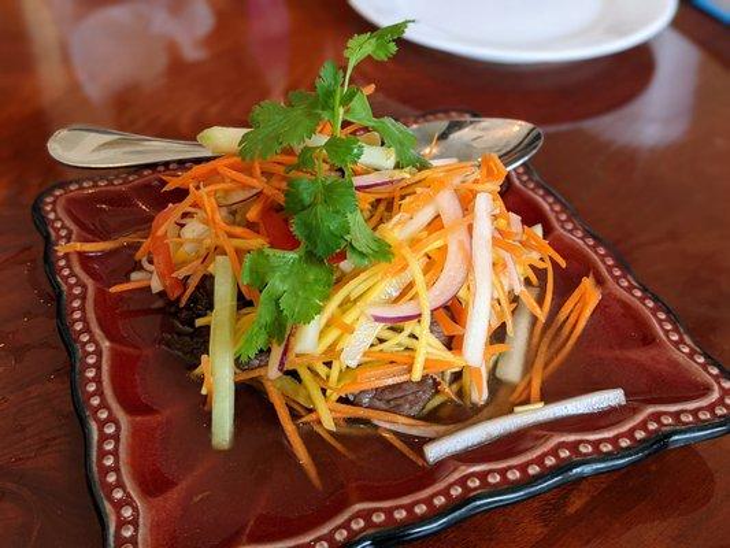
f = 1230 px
If I drew a straight line from the silver spoon at x=166, y=151 to the spot at x=451, y=176, how long would it be? In cm, please. Reply in plain English.

Roughly 12.8 cm.

what is distance of the silver spoon at x=166, y=151 to the camera
In cm, please. Reply in plain English.

That's 48.6 cm.

Can you tell how far the cucumber stick at x=222, y=354 is from the camera? In cm, please. Reply in plain English.

Close to 39.3 cm.

Guess how far the spot at x=580, y=377 is from the lens. In cm, please. Reply in plain English.

Its depth is about 41.0 cm.

The cilantro sprig at x=318, y=191 to the white onion slice at x=481, y=291, how far? In cm, please. Reply in plain English.

My estimate is 6.4 cm.

Give me the range from the camera to the cilantro sprig at x=318, y=191. In cm, please. Reply in plain English.

38.4 cm.

